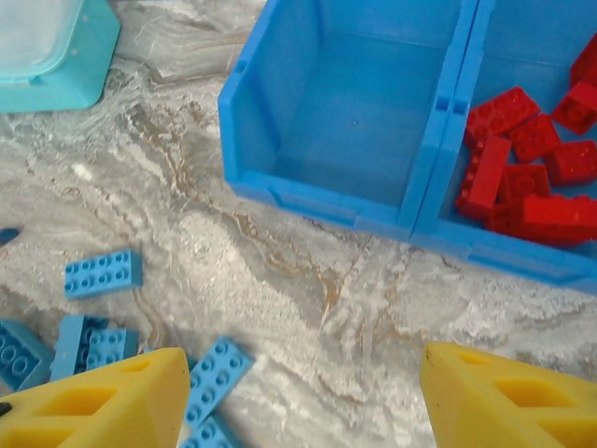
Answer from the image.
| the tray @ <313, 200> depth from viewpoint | 11in. |
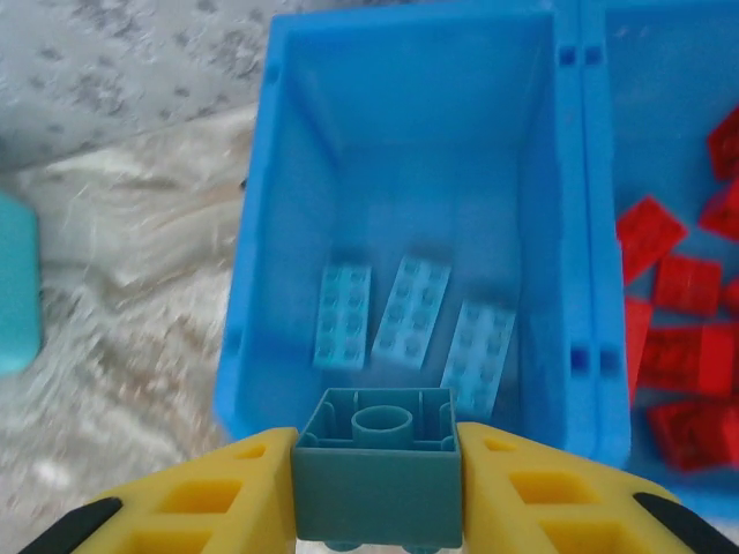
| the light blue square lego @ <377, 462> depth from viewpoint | 3in. |
